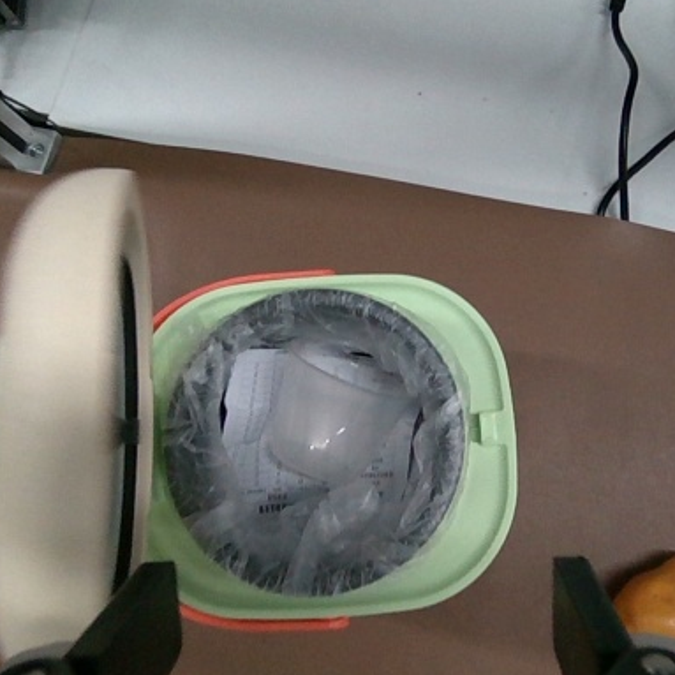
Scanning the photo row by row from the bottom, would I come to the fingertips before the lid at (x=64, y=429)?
Yes.

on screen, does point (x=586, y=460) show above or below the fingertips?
Point (x=586, y=460) appears above the fingertips in the camera image.

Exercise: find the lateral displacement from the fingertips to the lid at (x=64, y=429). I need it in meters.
About 0.094 m to the left.

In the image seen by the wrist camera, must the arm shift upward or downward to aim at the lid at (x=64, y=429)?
Up, in the image.

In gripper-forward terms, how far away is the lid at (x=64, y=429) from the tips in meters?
Estimated 0.047 m.

